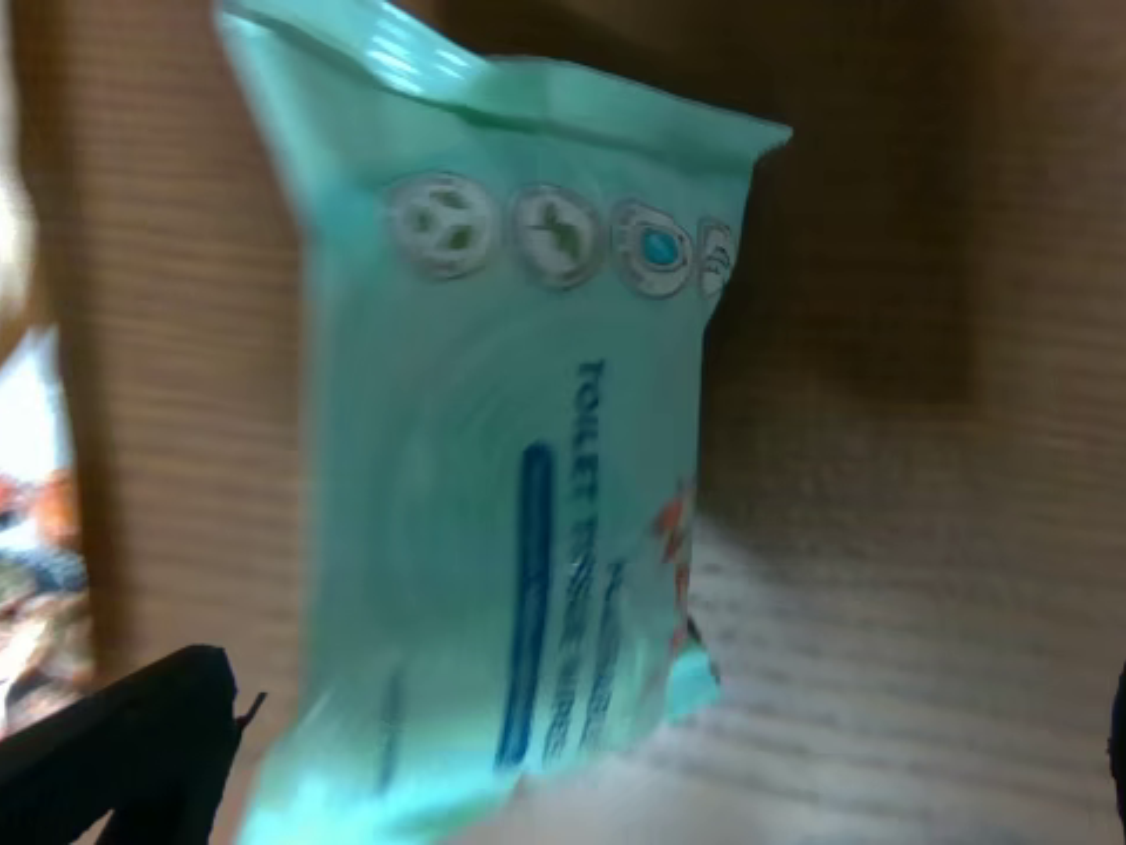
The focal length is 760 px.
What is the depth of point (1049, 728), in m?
0.148
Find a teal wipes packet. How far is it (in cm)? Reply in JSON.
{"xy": [517, 188], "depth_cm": 9.5}
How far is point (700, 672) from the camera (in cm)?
14.7
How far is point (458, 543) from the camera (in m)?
0.096
